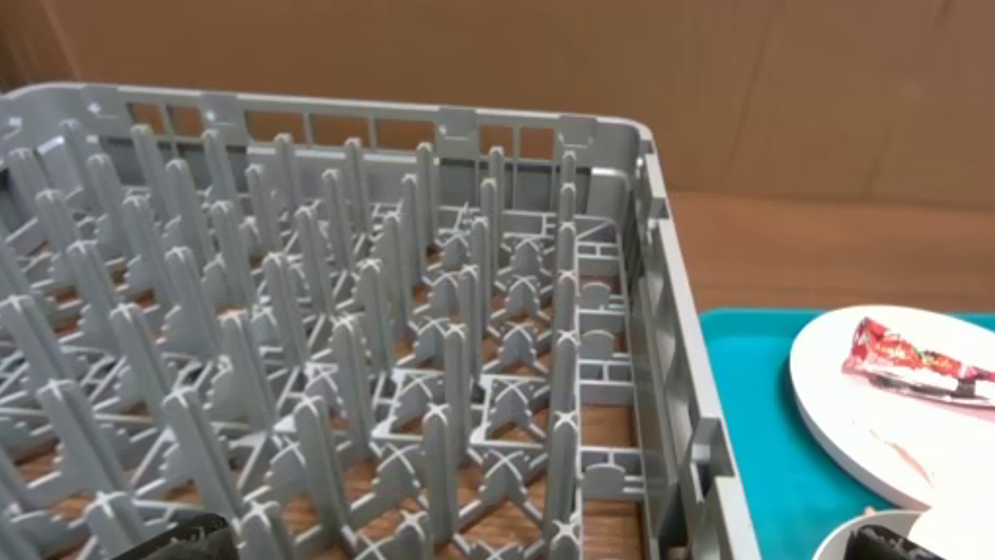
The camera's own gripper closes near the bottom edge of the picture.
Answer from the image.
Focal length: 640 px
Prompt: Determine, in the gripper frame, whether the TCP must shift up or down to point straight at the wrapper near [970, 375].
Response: down

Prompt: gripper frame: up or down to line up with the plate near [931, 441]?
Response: down

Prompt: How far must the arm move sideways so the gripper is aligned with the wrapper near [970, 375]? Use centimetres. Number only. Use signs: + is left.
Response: -27.6

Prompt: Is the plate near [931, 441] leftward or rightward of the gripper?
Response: right

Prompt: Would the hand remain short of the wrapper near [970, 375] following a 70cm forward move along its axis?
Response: No.

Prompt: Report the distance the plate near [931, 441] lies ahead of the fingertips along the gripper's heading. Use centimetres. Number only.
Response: 23.6

